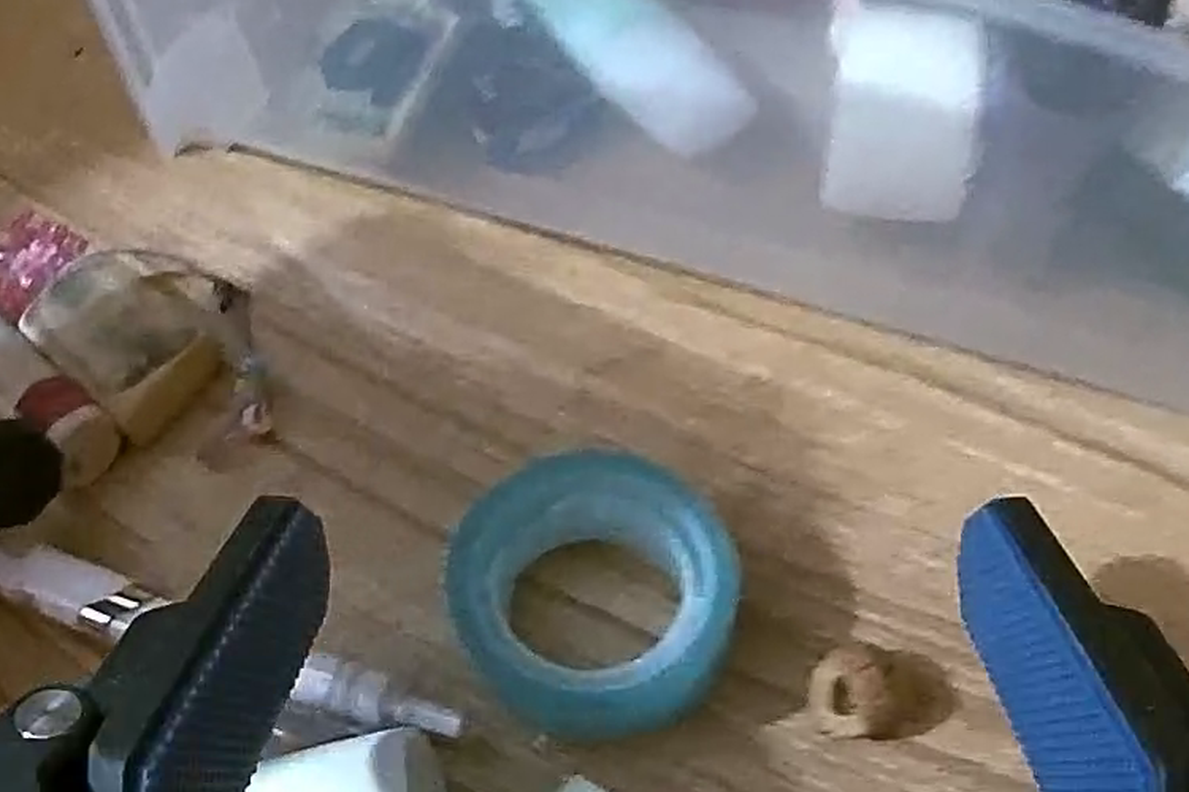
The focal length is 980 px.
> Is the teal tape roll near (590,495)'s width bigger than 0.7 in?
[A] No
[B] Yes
B
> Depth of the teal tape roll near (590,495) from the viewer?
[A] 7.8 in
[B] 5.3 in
B
